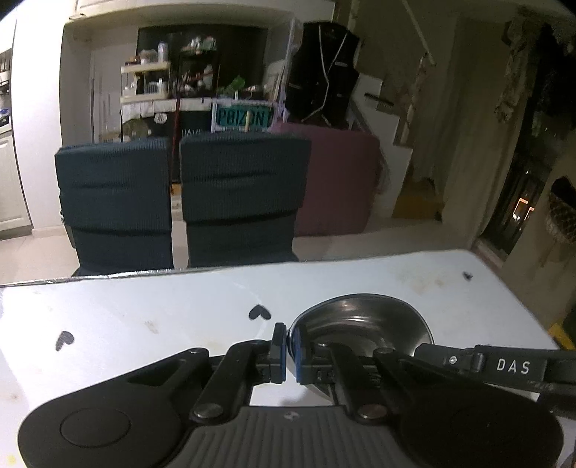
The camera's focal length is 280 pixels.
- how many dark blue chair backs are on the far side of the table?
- two
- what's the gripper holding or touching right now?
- its tips look to be at the near rim of a dark, shiny round container.
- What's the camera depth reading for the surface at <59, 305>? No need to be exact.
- 286 millimeters
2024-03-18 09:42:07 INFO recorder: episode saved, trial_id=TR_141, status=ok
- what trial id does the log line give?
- TR_141
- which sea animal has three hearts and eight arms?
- an octopus
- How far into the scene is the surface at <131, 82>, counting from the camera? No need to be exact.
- 1426 millimeters
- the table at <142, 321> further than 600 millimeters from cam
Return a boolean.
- false
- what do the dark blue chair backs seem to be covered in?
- they seem to be covered in fabric.
